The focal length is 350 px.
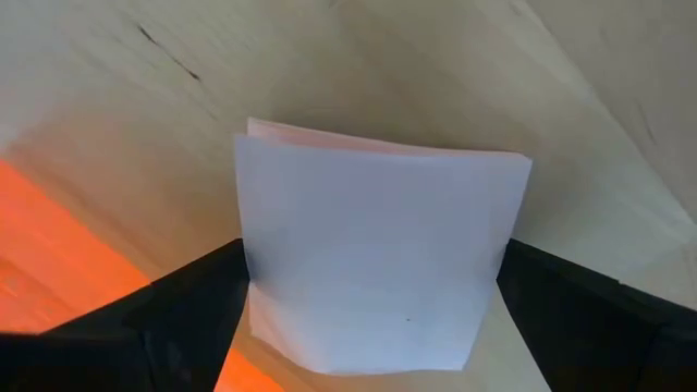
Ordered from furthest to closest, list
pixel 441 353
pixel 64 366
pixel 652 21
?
pixel 441 353 → pixel 652 21 → pixel 64 366

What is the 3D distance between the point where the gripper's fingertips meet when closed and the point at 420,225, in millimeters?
20

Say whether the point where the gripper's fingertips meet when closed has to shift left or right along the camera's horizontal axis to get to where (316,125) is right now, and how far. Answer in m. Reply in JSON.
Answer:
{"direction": "left", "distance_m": 0.019}

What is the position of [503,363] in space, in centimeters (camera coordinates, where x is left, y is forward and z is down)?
(-5.6, 12.6, 6.0)

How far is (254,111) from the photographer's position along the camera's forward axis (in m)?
0.102

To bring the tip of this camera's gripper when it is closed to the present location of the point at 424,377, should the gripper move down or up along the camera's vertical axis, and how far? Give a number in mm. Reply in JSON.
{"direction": "down", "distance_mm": 50}

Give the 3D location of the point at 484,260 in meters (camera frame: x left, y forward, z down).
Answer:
(-0.038, 0.100, 0.018)

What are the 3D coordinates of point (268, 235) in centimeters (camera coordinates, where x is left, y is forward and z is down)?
(2.2, 9.7, 1.1)

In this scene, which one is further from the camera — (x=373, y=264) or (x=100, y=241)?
(x=100, y=241)

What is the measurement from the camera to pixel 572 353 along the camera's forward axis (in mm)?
79

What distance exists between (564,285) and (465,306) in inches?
1.26

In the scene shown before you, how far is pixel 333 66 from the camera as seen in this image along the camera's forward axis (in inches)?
3.71

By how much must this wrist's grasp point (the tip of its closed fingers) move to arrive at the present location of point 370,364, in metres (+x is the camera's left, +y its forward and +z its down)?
(0.003, 0.003, 0.035)

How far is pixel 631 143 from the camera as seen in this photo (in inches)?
3.61

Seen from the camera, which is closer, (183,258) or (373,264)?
(373,264)

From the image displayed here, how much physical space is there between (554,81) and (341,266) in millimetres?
73

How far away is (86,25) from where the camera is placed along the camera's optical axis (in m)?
0.099

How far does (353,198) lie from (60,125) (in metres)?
0.099

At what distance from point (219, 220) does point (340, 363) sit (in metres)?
0.061

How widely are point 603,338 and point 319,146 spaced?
7.3 cm

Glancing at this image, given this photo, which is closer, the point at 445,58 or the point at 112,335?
the point at 112,335

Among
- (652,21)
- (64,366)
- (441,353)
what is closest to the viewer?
(64,366)

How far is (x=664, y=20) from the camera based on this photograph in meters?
0.080

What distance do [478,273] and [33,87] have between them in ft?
0.479

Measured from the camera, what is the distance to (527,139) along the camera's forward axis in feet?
0.311

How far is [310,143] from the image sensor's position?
88mm

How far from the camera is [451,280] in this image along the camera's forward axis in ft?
0.334
